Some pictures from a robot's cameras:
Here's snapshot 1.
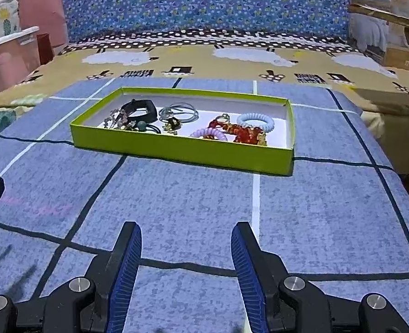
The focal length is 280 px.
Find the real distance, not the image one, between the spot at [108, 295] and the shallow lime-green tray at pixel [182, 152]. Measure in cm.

about 24.8cm

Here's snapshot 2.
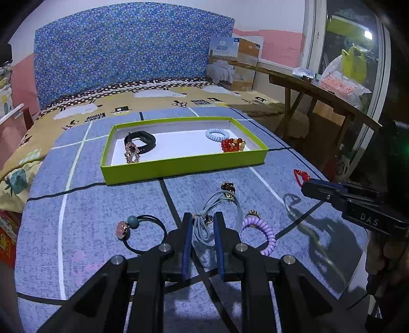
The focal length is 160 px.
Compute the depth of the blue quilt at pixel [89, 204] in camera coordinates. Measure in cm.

about 16.9cm

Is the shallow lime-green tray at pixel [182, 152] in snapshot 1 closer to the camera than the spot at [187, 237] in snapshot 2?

no

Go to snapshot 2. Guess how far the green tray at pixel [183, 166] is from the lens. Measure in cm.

about 22.6cm

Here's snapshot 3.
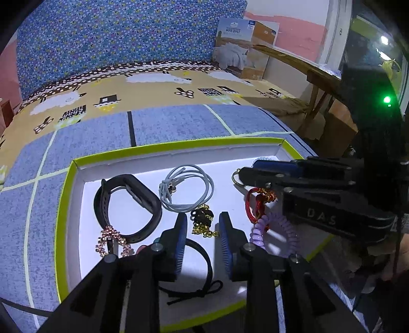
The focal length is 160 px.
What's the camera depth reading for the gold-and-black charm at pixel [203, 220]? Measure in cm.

about 13.0cm

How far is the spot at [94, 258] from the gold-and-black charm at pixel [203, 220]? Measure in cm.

about 10.1cm

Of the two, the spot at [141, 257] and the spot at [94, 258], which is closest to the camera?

the spot at [141, 257]

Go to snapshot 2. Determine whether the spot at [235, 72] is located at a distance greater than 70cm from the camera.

yes

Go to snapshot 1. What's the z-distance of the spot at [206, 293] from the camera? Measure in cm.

about 18.4cm

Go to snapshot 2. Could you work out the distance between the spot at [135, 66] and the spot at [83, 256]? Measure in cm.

about 145.0cm

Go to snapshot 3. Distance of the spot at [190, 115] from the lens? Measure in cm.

about 26.7cm

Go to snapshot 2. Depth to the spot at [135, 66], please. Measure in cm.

about 103.0cm

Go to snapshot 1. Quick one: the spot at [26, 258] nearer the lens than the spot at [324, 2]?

yes

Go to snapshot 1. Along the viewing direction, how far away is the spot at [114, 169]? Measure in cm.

about 30.9cm

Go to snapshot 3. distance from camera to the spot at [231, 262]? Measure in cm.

about 7.1cm

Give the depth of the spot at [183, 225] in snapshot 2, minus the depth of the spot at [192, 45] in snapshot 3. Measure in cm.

-87.9cm

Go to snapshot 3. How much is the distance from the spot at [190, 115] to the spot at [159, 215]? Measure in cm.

about 20.2cm

